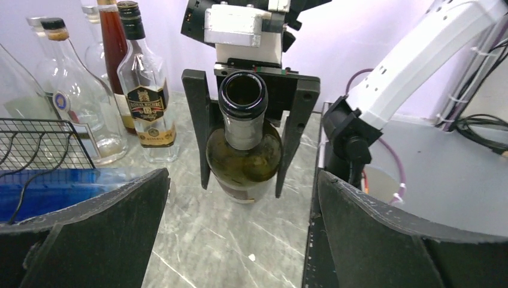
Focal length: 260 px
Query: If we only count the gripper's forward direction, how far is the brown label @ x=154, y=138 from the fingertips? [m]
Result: 0.228 m.
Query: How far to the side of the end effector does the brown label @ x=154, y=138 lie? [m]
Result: 0.178 m to the left.
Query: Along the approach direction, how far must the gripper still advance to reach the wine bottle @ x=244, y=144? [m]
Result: 0.043 m.
